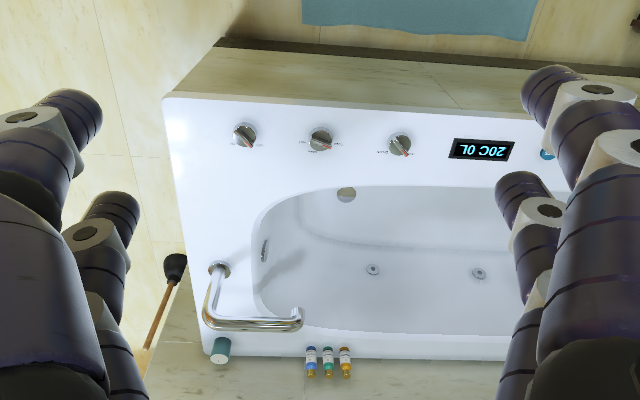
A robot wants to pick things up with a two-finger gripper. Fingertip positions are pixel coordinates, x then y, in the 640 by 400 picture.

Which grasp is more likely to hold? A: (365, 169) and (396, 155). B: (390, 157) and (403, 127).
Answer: B

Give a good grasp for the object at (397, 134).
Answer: [[382, 150], [415, 135]]

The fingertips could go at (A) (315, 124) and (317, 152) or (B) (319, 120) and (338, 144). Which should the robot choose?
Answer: A

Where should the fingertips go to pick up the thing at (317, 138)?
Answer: [[303, 139], [338, 137]]

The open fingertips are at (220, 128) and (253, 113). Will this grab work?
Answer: No

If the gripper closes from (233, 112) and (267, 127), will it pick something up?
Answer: No

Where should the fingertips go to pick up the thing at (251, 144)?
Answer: [[227, 127], [262, 140]]

